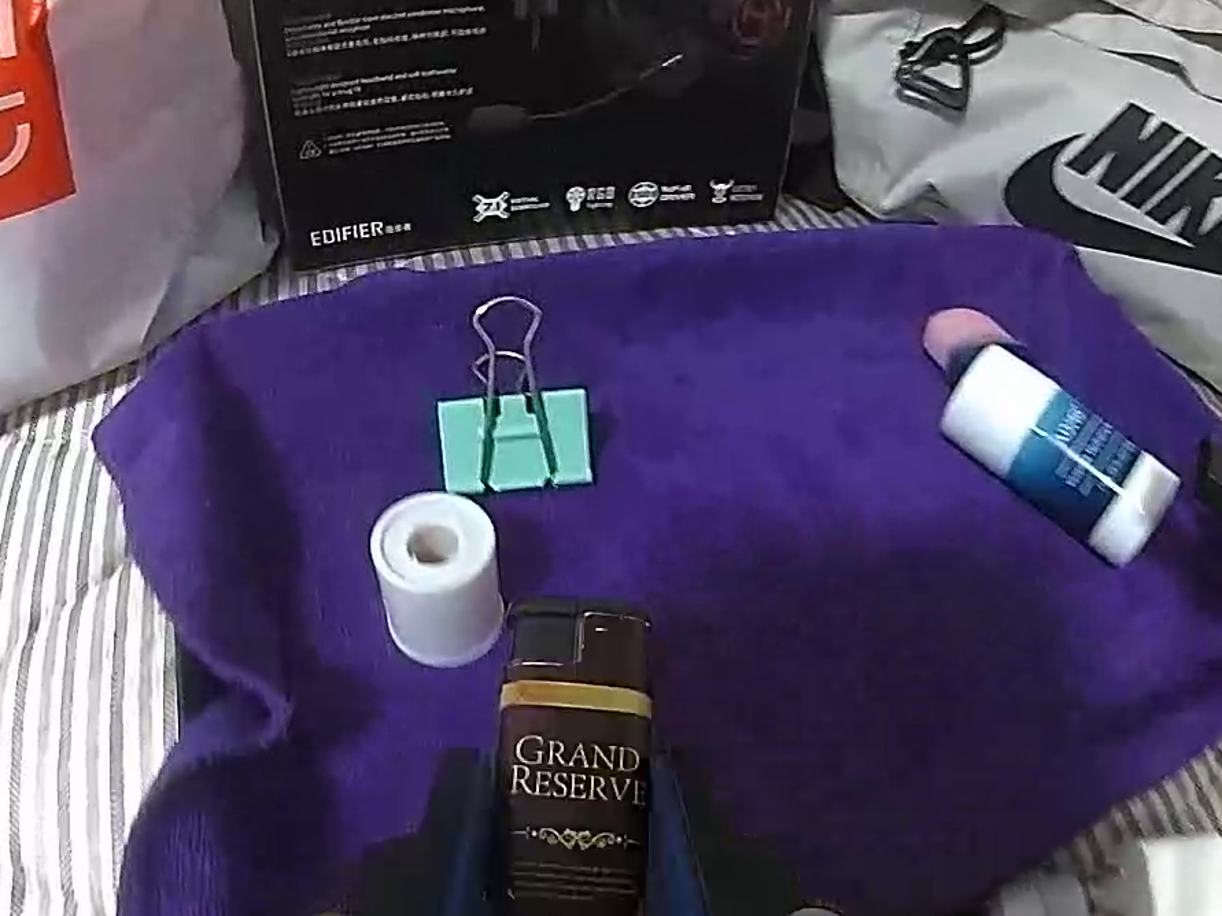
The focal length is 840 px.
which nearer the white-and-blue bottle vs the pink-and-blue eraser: The white-and-blue bottle
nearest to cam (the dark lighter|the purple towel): The dark lighter
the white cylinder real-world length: 4.3 cm
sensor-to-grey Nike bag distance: 24.5 cm
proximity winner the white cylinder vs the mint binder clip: The white cylinder
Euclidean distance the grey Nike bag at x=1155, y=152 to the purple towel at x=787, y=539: 23.1 cm
